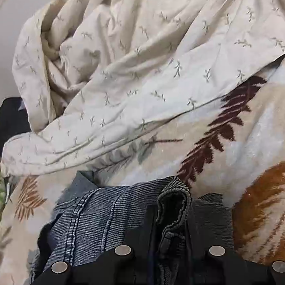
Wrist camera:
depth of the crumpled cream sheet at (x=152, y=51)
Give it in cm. The camera is 30.5 centimetres from the crumpled cream sheet at (x=152, y=51).
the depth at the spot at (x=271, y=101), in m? I'd say 0.205 metres.
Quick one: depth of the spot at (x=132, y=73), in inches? Depth: 13.4 inches.
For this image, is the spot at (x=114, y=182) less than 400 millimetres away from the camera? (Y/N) Y
